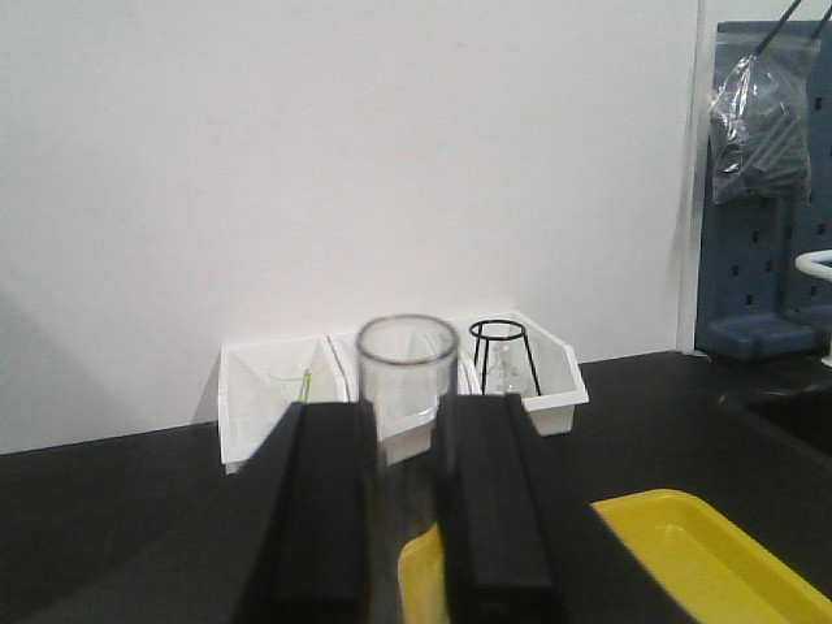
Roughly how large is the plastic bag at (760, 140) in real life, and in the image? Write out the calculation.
True size ~ 23.5 cm
Endpoints: (757, 195), (767, 46)
Size in the image = sqrt((767 - 757)**2 + (195 - 46)**2) = 149 px
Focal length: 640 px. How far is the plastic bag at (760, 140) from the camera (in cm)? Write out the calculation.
Depth = focal length * true size / size in the image = 640 * 23.5 / 149 = 100.9 cm
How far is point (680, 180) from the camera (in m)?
1.077
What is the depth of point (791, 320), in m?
1.131
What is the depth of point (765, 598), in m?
0.576
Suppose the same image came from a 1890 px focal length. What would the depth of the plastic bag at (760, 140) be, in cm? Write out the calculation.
Depth = focal length * true size / size in the image = 1890 * 23.5 / 149 = 298.1 cm
